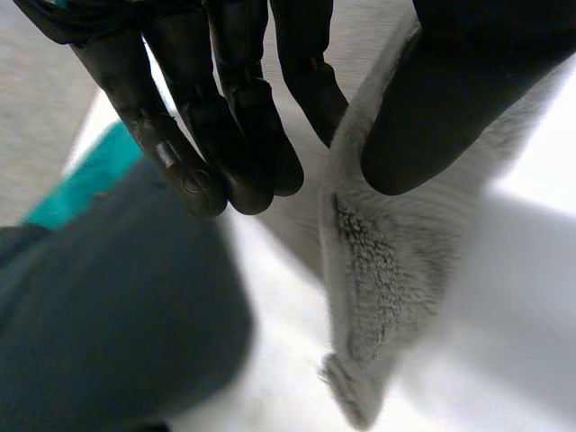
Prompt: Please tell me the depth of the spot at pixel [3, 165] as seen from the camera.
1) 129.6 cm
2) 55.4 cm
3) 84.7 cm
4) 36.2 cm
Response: 2) 55.4 cm

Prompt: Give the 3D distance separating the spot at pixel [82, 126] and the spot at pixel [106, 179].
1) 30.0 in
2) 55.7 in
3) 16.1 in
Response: 3) 16.1 in

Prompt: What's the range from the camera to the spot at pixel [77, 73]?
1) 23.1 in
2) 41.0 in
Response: 1) 23.1 in

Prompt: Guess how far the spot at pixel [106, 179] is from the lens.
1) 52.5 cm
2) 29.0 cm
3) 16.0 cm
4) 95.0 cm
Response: 2) 29.0 cm

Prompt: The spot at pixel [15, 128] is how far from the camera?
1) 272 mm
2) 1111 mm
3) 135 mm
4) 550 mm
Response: 4) 550 mm

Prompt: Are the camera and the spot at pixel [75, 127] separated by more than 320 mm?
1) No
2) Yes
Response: 2) Yes

